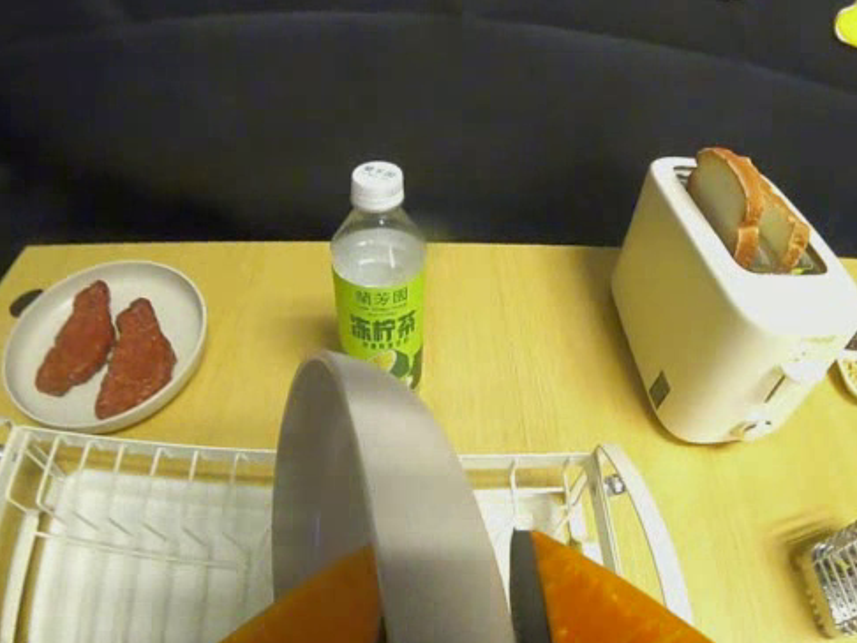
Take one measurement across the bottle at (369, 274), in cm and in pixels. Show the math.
Physical size ~ 5.5 cm
Opposite edges: (334, 274), (424, 274)
Size in the image = 424 - 334 = 90 px
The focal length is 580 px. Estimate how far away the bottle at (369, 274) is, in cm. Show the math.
Depth = focal length * physical size / size in the image = 580 * 5.5 / 90 = 35.4 cm
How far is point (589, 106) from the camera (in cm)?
56.9
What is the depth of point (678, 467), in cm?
40.9
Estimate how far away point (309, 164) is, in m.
0.569
